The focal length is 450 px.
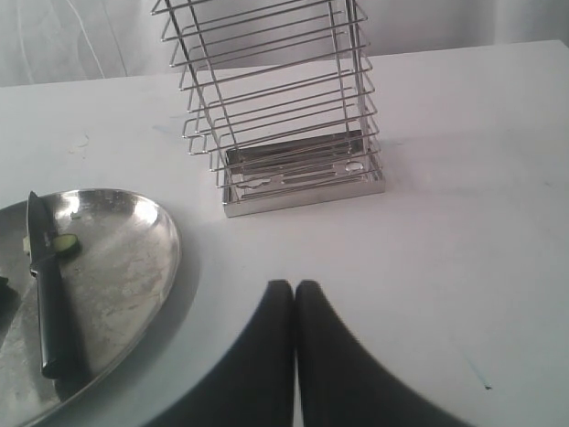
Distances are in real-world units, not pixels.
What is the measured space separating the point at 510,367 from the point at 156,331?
232 mm

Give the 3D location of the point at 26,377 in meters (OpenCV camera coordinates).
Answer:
(-0.173, 0.109, 0.310)

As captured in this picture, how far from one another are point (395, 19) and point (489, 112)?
0.942 ft

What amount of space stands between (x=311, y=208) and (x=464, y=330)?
0.170 metres

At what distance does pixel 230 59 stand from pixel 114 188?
33.1 cm

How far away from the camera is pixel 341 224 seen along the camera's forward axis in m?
0.391

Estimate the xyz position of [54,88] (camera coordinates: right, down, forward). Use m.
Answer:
(-0.400, -0.218, 0.784)

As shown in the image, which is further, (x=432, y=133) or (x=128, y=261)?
(x=432, y=133)

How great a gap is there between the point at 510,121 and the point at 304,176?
23.1 cm

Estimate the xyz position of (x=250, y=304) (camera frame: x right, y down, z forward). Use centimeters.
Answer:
(-2.5, 6.7, 33.6)

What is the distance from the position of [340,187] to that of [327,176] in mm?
31

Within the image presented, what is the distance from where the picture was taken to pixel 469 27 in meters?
0.692

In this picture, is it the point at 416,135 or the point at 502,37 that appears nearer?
the point at 416,135

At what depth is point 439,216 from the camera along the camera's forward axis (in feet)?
1.249

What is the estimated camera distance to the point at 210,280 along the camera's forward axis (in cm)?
36.2

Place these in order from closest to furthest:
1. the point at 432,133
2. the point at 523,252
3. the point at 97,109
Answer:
1. the point at 523,252
2. the point at 432,133
3. the point at 97,109

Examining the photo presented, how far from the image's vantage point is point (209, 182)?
0.475 m

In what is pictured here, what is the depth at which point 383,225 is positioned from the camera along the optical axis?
1.253 ft

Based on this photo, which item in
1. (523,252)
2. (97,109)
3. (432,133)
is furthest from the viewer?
(97,109)

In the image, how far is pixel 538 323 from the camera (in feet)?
0.951

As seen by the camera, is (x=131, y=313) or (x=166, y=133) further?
(x=166, y=133)

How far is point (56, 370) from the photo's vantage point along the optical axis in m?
0.295

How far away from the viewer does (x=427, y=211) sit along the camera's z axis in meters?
0.388
